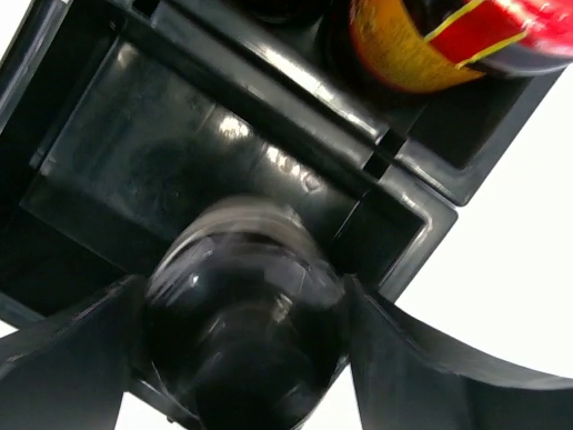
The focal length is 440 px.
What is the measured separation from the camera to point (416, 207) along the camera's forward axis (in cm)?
15.1

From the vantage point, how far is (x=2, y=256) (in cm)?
16.1

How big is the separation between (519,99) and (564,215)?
0.396 feet

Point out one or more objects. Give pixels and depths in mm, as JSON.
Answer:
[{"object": "black tray", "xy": [4, 120], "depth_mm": 169}, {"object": "dark cap", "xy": [239, 355], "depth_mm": 82}]

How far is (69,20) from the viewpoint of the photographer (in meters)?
0.168

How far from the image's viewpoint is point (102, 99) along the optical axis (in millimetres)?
209

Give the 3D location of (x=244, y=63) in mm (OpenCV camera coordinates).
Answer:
(-13, -48, 141)

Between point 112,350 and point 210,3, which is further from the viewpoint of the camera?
point 210,3

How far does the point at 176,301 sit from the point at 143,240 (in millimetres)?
122

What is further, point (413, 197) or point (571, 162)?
point (571, 162)

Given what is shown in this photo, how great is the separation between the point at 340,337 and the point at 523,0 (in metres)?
0.085

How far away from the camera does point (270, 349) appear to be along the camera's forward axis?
0.083m

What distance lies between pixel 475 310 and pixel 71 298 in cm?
20.6

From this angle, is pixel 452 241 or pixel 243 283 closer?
pixel 243 283

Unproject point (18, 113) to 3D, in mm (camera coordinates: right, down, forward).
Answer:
(-109, -41, 172)

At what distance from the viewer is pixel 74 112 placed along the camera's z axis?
209 millimetres

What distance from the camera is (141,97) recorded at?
0.693 feet

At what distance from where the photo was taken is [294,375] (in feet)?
0.271
